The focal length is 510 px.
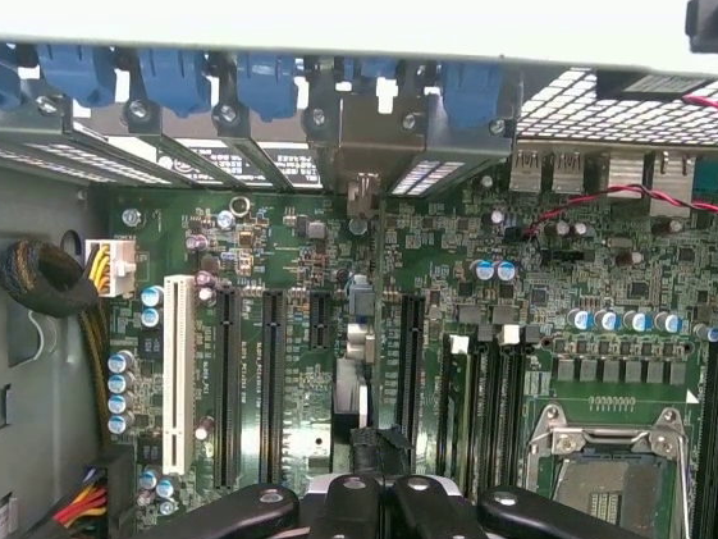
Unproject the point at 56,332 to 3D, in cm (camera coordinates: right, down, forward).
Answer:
(-11.6, 2.4, 19.0)

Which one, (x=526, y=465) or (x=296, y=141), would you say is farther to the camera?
(x=526, y=465)

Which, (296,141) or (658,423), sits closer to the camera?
(296,141)

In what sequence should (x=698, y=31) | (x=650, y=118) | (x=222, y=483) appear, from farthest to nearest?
(x=222, y=483) → (x=650, y=118) → (x=698, y=31)

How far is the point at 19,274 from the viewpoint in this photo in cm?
15.9

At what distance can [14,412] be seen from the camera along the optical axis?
17.2cm

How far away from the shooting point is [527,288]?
0.228 meters

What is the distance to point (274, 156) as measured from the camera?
0.143 m

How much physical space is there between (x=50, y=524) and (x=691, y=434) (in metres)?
0.275

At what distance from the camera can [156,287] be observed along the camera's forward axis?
22.0 cm

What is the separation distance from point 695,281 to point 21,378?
28.3cm

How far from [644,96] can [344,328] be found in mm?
154

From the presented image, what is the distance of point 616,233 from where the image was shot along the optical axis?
0.229 meters

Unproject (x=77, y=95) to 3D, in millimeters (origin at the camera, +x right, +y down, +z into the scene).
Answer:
(-59, -37, 106)

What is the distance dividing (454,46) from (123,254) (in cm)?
17.8

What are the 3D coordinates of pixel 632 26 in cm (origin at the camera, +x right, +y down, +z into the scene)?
(4.1, -3.6, 7.6)

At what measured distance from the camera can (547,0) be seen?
7.5 cm

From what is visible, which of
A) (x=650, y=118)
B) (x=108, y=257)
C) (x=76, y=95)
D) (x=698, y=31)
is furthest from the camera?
(x=108, y=257)

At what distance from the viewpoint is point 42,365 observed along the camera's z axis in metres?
0.187

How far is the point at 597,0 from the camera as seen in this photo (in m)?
0.075

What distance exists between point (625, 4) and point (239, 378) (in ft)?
0.646

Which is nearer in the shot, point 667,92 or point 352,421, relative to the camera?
point 667,92

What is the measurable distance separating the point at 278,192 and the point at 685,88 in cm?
16.2
